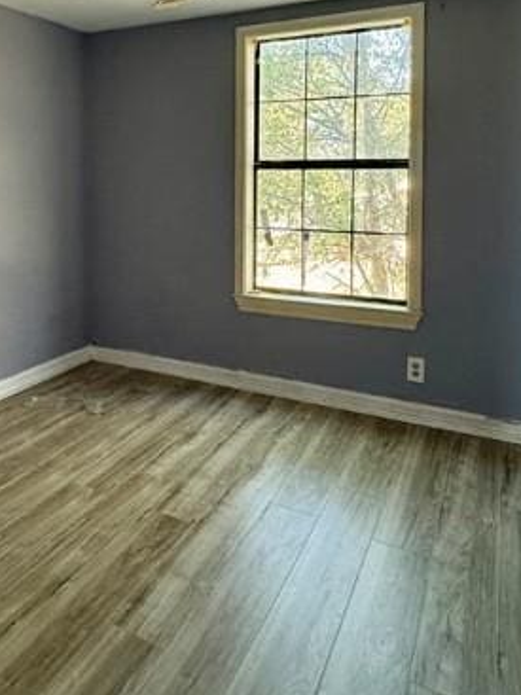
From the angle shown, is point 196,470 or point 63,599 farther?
point 196,470

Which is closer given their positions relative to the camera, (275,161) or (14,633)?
(14,633)

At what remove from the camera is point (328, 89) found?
136 inches

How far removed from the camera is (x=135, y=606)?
213 centimetres

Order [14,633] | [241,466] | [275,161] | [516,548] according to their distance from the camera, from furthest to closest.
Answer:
[275,161] > [241,466] > [516,548] > [14,633]

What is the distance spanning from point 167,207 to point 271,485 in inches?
77.2

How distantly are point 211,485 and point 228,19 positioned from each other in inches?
107

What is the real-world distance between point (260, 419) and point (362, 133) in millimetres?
1762

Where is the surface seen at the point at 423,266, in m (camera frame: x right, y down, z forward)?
(0.88, -0.49, 3.44)

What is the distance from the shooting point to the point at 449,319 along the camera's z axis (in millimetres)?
3476

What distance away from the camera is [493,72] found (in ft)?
9.97

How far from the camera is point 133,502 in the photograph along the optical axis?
2702 mm

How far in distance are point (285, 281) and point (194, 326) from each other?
0.70 m

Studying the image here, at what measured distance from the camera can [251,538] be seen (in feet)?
8.35

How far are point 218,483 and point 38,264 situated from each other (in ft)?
6.34

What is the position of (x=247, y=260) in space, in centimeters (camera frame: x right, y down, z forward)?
(-10, -59, 386)

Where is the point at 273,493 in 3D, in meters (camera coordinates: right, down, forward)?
(0.03, 0.59, 2.87)

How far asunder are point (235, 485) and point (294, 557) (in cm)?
52

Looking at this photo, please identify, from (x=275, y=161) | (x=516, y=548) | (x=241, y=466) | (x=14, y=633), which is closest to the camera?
(x=14, y=633)

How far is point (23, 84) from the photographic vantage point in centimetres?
335

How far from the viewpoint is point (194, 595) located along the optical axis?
2.21m

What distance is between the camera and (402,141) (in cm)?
336

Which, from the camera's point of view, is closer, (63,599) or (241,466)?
(63,599)
